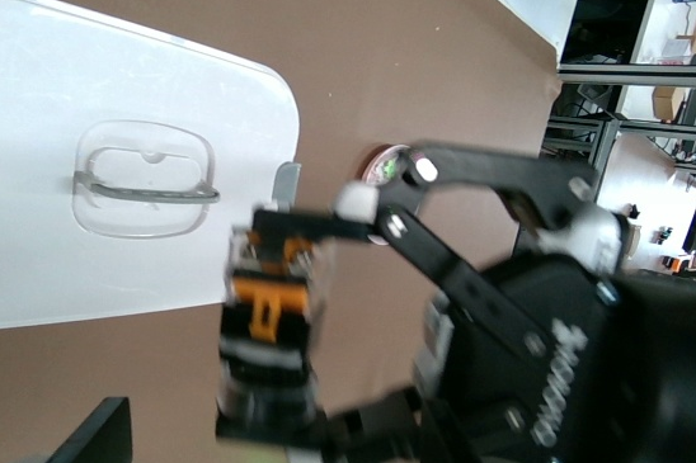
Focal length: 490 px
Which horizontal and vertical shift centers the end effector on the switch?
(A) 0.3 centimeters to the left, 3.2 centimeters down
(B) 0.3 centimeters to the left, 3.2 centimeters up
(B)
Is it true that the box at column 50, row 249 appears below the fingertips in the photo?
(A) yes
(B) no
(B)
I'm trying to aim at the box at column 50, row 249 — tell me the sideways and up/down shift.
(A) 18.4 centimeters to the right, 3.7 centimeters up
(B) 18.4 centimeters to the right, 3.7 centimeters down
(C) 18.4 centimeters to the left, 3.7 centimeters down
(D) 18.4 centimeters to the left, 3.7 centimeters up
(D)
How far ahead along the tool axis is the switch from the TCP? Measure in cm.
0.6 centimeters
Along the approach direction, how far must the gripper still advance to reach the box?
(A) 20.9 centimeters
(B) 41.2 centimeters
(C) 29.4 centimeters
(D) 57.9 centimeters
(A)
